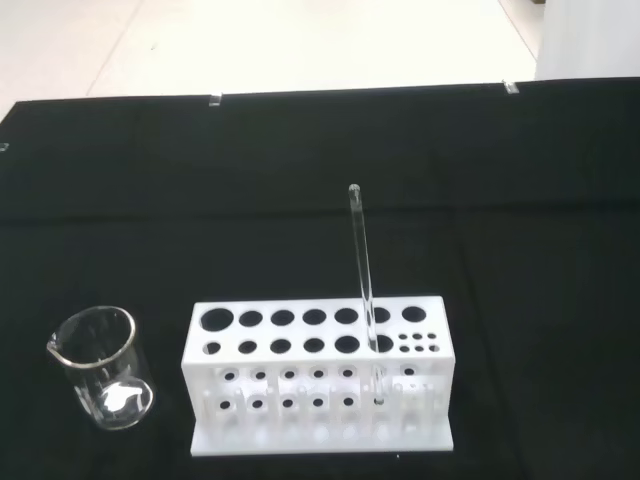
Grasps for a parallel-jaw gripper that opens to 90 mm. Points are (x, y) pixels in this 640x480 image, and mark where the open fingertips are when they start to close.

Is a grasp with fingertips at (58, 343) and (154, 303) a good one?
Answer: No

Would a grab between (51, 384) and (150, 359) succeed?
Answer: Yes

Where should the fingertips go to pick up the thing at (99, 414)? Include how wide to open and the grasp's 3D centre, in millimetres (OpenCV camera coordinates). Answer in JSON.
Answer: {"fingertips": [[49, 381], [151, 336]], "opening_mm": 90, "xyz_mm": [-195, 104, 543]}

